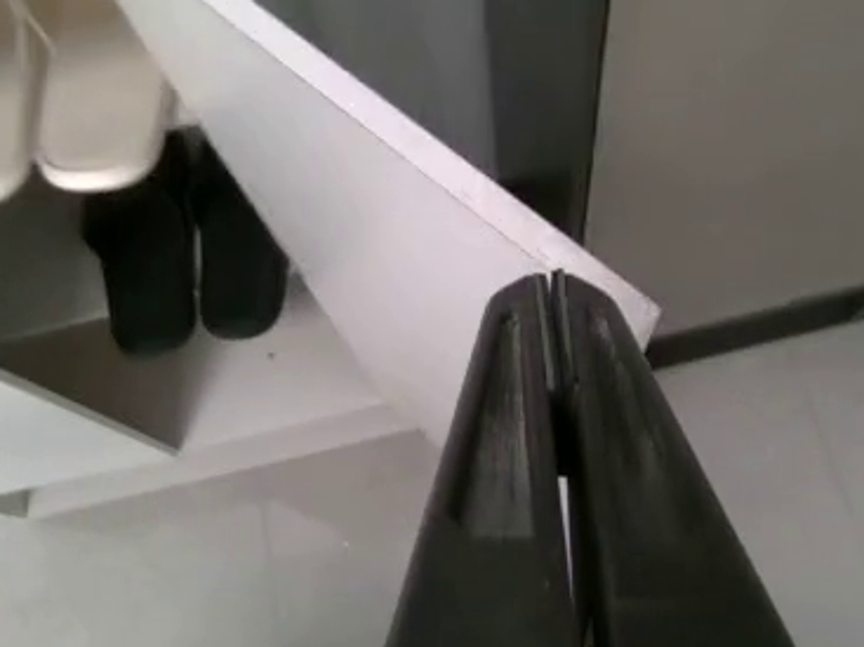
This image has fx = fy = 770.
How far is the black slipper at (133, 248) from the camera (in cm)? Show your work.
Real size: about 8.7 cm
Opposite edges: (94, 252), (190, 243)
Size in pixels = sqrt((190 - 94)^2 + (252 - 243)^2) = 96 px
Distance from the camera = focal length * real size / size in pixels = 770 * 8.7 / 96 = 69.8 cm
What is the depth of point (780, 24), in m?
0.456
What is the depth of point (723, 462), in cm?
106.3
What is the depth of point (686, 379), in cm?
109.9
